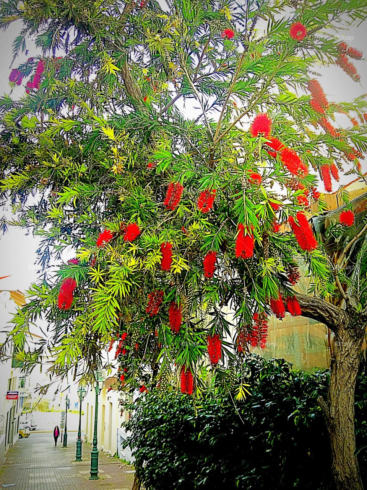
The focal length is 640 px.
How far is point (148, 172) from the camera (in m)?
4.253
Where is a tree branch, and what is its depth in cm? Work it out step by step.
Position in the image: (322, 311)
Opposite edges: (295, 295), (346, 324)
Apparent size = √((346 - 295)² + (324 - 295)²) = 59 px
True size ≈ 38.0 cm
Depth = focal length · true size / apparent size = 640 · 38.0 / 59 = 412.2 cm
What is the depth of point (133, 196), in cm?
382.1
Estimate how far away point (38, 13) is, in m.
4.394
